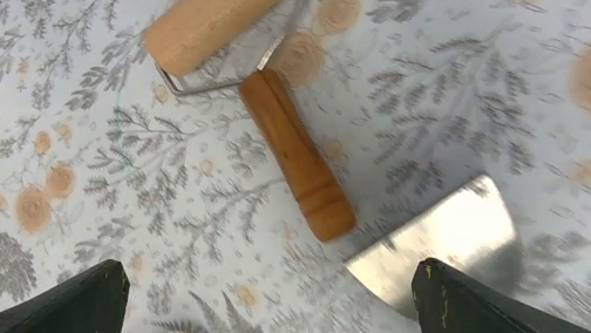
If the metal scraper at pixel (462, 232) were stacked directly on top of the brown wooden handle at pixel (317, 191), which way would the metal scraper at pixel (462, 232) have to shift sideways in the image: left or right? left
If the image's left-right axis were reversed, which side of the metal scraper at pixel (462, 232) would the brown wooden handle at pixel (317, 191) be on: left or right? right
